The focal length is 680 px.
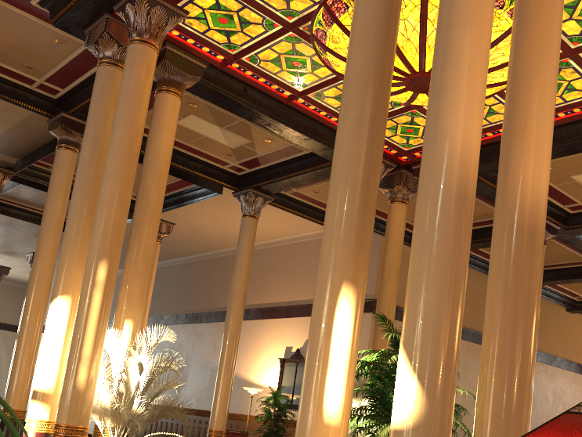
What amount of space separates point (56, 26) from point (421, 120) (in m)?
5.44

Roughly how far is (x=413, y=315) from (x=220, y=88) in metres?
7.35

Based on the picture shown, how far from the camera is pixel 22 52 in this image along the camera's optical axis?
10945 mm

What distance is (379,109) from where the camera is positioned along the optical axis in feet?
16.0

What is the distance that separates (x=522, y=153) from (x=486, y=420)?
1.82 m

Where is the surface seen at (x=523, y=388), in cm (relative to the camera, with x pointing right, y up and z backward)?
(151, -108, -419)

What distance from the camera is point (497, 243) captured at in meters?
4.57

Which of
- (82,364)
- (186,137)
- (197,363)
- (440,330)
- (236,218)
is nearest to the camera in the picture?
(440,330)

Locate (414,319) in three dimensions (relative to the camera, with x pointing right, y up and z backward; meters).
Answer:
(0.72, -0.58, -3.83)

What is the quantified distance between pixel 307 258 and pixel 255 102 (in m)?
7.91

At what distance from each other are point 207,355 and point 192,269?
11.1 ft

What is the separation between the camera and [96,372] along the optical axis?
291 inches

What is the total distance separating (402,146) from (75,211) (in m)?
5.93

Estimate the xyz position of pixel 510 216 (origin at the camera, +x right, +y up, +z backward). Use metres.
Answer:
(1.48, 0.02, -4.56)

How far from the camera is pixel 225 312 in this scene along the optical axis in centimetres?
2045

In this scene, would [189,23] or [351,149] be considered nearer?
[351,149]

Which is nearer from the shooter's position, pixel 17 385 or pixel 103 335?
pixel 103 335

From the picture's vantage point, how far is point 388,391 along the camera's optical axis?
480 centimetres

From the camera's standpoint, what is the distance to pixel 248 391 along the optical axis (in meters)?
17.1

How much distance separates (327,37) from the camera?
29.0ft

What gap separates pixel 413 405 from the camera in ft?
12.0

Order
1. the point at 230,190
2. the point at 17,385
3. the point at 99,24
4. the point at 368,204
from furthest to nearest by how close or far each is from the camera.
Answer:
the point at 230,190 > the point at 17,385 > the point at 99,24 > the point at 368,204

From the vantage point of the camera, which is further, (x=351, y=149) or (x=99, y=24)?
(x=99, y=24)
